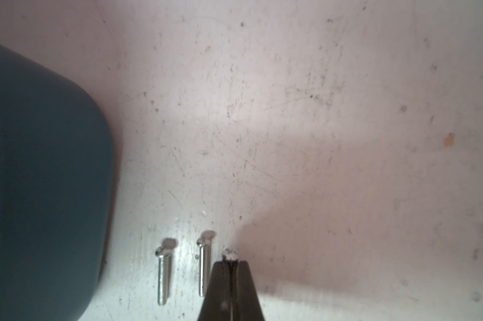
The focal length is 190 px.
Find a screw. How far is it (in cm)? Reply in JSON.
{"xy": [162, 252], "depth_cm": 10.8}
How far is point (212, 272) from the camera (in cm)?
8.5
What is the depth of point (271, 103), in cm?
10.3
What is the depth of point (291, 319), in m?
0.109
